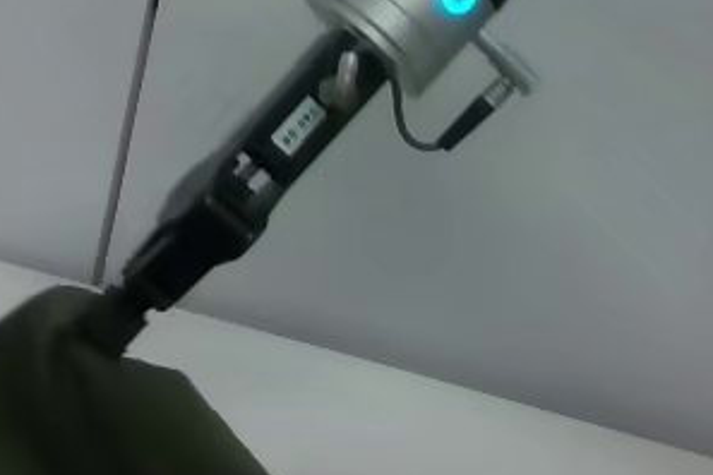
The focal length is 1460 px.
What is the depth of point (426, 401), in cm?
74.0
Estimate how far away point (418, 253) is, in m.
0.779
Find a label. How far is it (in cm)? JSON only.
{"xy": [291, 133], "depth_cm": 48.2}
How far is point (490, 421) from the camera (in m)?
0.732
